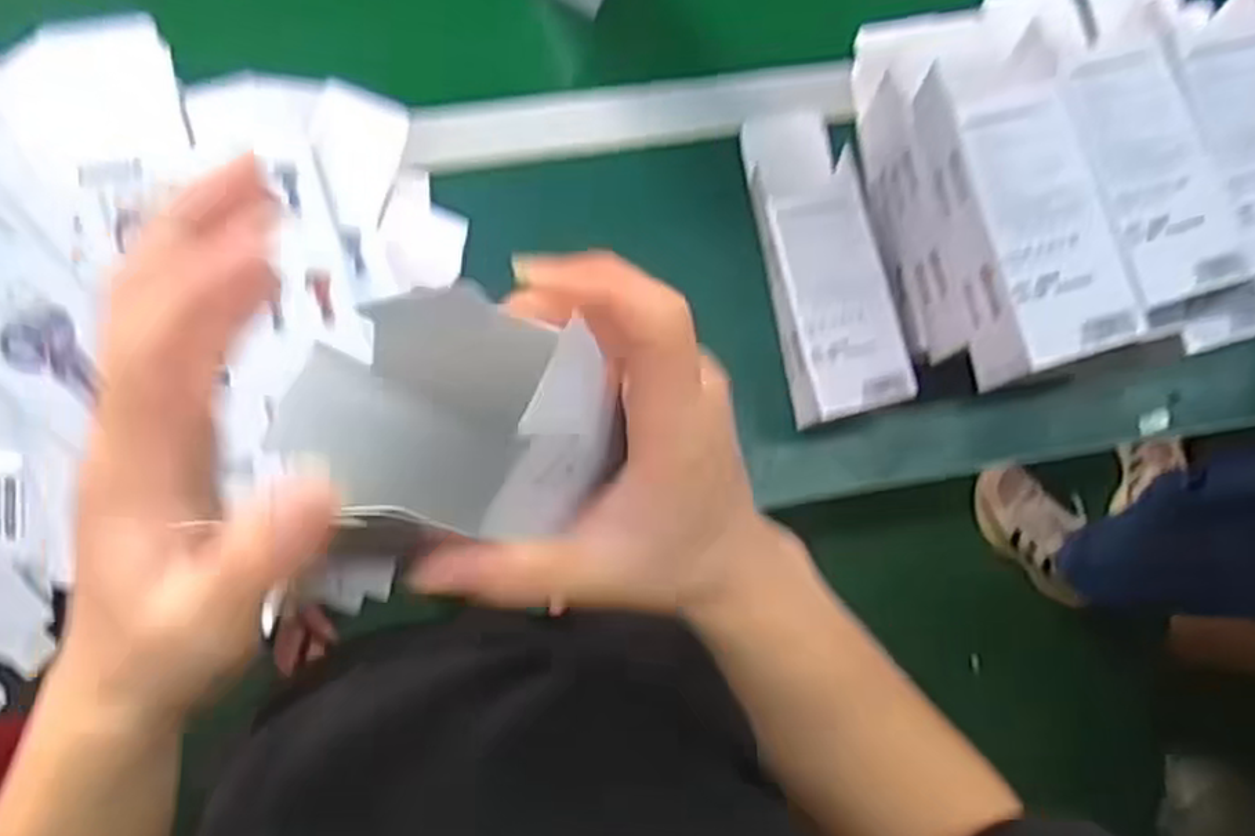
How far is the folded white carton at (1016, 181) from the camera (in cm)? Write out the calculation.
Endpoints: (978, 16), (1094, 357)
True size ≈ 22.1 cm
Size in pixels = √((1094 - 978)² + (357 - 16)²) = 360 px
Focal length ≈ 950 px
Distance = focal length × true size / size in pixels = 950 × 22.1 / 360 = 58.3 cm
